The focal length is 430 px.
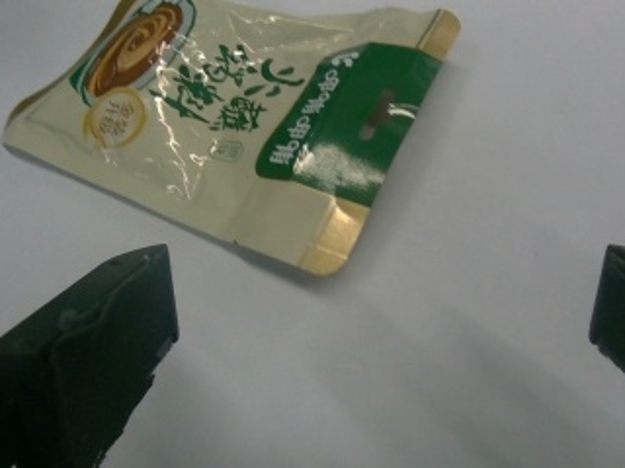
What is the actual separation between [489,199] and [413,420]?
3.21 inches

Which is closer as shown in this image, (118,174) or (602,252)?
(602,252)

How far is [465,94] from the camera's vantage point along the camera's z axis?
0.585 feet

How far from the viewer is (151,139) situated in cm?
17.8

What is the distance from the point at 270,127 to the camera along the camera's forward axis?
0.167 metres

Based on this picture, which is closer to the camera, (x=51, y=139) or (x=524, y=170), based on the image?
(x=524, y=170)

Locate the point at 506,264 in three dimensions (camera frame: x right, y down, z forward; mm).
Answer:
(66, 10, 139)

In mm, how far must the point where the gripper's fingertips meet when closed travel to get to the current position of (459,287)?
42

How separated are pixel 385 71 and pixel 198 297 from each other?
0.109 m

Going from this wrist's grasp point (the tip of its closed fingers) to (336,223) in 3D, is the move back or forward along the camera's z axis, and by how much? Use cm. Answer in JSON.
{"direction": "forward", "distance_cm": 2.5}

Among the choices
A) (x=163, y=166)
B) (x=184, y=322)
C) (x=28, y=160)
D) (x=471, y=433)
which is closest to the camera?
(x=471, y=433)

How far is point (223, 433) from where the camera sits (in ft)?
0.419

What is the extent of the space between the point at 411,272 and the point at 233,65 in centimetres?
12.3

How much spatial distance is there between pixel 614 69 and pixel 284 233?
16.0 cm

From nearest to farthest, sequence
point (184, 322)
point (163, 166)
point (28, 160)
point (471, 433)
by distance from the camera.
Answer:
point (471, 433) < point (184, 322) < point (163, 166) < point (28, 160)

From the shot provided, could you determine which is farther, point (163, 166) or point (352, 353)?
point (163, 166)

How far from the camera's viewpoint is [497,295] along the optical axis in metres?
0.134

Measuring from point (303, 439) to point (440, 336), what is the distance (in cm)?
5.1

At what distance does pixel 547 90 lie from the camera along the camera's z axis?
0.172 meters

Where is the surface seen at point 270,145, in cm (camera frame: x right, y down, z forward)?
(-1.5, -3.3, 16.1)

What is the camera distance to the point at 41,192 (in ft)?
0.621

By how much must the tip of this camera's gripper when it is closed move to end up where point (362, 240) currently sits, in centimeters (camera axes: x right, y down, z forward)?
(0.1, -0.4, 4.0)

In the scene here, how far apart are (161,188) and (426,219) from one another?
103 millimetres

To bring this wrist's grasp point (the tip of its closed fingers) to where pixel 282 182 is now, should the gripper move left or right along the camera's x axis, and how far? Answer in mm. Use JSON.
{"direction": "left", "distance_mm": 28}

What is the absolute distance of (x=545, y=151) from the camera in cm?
15.8

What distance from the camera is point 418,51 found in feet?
0.529

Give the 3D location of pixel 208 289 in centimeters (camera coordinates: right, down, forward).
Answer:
(-3.6, 2.0, 15.2)
